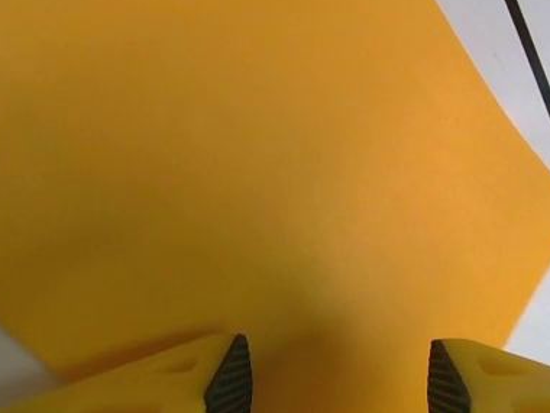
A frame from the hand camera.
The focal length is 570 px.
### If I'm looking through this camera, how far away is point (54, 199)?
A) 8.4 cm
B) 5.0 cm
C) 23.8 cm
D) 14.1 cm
A)

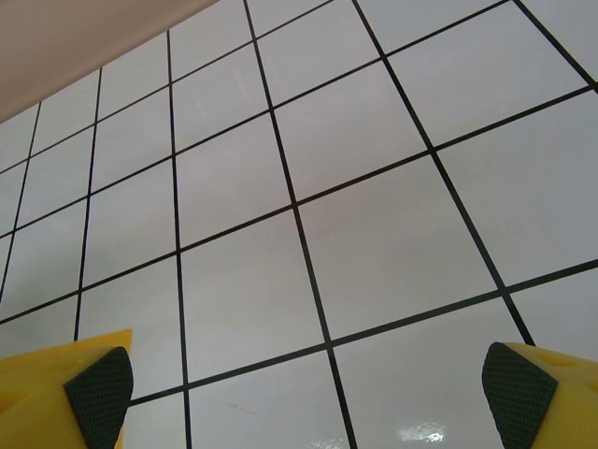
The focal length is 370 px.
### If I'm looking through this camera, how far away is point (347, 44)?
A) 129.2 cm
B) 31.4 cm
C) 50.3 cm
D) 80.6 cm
B)

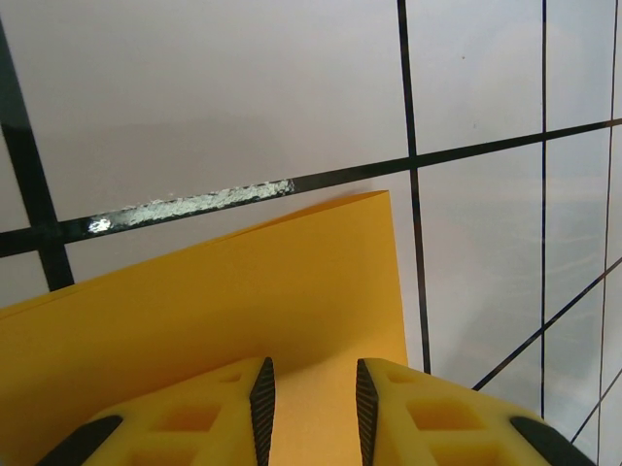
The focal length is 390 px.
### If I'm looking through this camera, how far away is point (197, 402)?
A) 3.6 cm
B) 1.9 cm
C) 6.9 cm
C)

